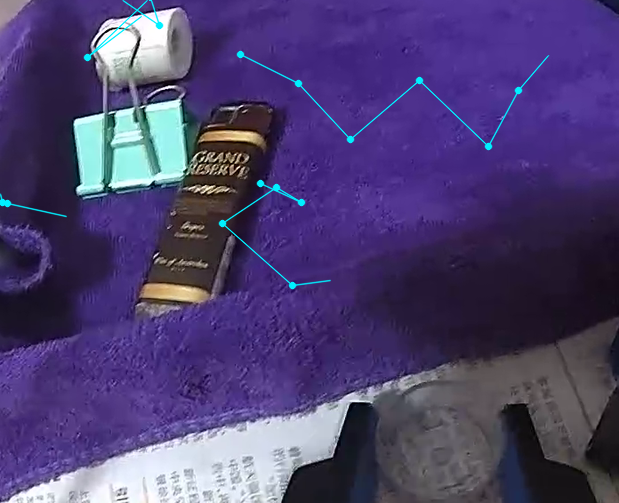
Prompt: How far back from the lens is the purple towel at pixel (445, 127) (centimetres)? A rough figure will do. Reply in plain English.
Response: Measured from the camera, the purple towel at pixel (445, 127) is 17 centimetres away.

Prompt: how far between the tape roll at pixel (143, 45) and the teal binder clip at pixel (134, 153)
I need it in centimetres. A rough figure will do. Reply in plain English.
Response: From the tape roll at pixel (143, 45) to the teal binder clip at pixel (134, 153) it is 5 centimetres.

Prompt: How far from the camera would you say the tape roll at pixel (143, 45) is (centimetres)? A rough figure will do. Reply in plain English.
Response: The range from the camera to the tape roll at pixel (143, 45) is 19 centimetres.

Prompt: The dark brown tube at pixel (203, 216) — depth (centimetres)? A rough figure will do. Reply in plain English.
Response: The dark brown tube at pixel (203, 216) appears at a camera distance of 15 centimetres.

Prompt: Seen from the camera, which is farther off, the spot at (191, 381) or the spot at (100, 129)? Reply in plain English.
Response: Of the spot at (191, 381) and the spot at (100, 129), the one sitting further away is the spot at (100, 129).

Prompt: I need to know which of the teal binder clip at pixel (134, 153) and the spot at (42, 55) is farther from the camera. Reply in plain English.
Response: Comparing the teal binder clip at pixel (134, 153) with the spot at (42, 55), the object at greater depth is the spot at (42, 55).

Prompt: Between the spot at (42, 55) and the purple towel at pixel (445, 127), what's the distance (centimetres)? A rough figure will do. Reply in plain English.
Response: Measured in 3D, the distance from the spot at (42, 55) to the purple towel at pixel (445, 127) is 17 centimetres.

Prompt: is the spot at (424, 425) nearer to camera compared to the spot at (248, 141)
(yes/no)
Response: Yes.

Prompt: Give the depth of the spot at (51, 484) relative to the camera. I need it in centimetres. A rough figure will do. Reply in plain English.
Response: The spot at (51, 484) lies at roughly 13 centimetres from the camera.

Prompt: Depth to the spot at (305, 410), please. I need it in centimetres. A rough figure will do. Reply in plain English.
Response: The distance between the camera and the spot at (305, 410) comes out to 13 centimetres.

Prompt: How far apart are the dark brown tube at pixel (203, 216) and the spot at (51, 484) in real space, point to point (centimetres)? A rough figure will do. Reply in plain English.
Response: The dark brown tube at pixel (203, 216) and the spot at (51, 484) sit about 9 centimetres from each other.

